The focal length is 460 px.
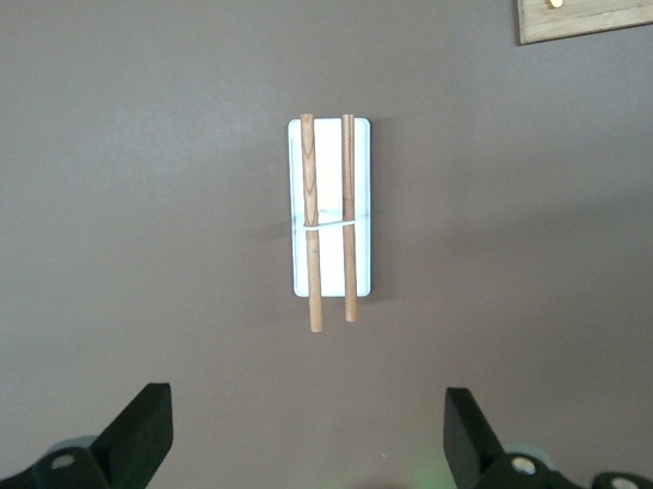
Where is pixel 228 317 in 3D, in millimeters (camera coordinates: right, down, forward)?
(-140, 105, 670)

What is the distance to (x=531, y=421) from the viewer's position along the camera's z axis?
677mm

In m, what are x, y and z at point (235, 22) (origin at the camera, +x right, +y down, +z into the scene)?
(-0.115, -0.283, 0.584)

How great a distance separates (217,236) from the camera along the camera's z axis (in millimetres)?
645

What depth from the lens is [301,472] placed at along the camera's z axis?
719 millimetres

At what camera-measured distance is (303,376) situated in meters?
0.68

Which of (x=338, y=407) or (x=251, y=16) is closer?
(x=251, y=16)

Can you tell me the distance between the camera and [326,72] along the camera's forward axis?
591mm

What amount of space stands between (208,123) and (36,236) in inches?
11.74

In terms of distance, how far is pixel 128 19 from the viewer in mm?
591

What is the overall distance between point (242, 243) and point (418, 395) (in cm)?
33.8

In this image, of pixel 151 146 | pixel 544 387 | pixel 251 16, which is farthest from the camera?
pixel 544 387

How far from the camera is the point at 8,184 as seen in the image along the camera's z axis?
0.65 meters

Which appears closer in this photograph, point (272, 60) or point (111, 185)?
point (272, 60)

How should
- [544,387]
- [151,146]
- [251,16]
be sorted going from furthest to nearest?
[544,387] > [151,146] > [251,16]

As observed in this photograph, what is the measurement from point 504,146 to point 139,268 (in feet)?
1.74

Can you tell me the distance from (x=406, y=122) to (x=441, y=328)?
29.1cm

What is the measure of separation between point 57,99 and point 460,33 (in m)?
0.53

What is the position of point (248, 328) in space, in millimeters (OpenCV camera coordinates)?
(-112, 121, 672)

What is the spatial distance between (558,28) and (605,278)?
33.7 centimetres

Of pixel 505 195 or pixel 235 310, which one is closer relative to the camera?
pixel 505 195

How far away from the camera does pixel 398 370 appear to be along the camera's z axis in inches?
26.49

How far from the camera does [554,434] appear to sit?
2.229 feet
